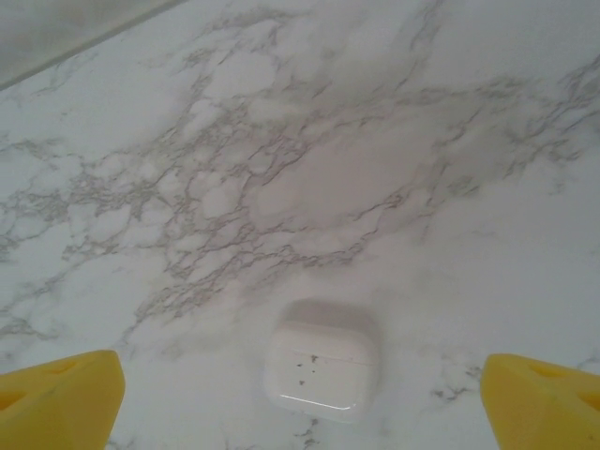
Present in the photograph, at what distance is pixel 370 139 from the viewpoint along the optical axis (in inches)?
9.15

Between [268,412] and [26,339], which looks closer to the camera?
[268,412]

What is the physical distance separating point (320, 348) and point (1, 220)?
0.31m

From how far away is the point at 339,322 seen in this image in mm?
208

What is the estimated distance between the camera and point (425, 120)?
22.5cm

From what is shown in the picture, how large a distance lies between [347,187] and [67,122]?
26.4 cm

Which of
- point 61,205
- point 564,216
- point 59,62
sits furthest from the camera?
point 59,62

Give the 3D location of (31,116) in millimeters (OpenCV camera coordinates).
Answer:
(-252, -105, 344)

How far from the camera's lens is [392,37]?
24.8 centimetres

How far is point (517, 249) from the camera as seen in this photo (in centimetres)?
19.0

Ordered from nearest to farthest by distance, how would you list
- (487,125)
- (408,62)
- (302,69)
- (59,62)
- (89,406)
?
(89,406) → (487,125) → (408,62) → (302,69) → (59,62)

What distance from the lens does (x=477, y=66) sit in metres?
0.22

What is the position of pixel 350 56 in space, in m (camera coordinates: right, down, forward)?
(0.034, -0.118, 0.254)

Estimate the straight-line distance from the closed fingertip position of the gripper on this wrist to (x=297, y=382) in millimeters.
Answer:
102

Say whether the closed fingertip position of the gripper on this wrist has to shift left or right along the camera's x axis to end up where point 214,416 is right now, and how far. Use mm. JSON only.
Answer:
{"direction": "left", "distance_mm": 50}

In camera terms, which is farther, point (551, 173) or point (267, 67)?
point (267, 67)

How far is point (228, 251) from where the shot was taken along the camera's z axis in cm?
24.1

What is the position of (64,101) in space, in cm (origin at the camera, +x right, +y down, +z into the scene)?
(-21.6, -11.6, 33.5)

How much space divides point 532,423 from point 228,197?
0.21m

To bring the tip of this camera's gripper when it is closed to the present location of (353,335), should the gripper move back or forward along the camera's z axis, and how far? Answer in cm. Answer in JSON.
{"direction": "forward", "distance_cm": 9.6}

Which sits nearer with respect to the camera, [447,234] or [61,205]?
[447,234]

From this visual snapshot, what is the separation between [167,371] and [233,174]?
0.14 metres

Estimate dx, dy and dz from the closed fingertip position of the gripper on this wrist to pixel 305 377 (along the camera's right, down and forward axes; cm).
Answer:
(0.2, 3.9, 9.2)

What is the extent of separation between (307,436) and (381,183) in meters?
0.15

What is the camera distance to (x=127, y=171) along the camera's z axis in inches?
11.33

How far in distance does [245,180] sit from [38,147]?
21.5 centimetres

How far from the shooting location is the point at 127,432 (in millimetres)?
228
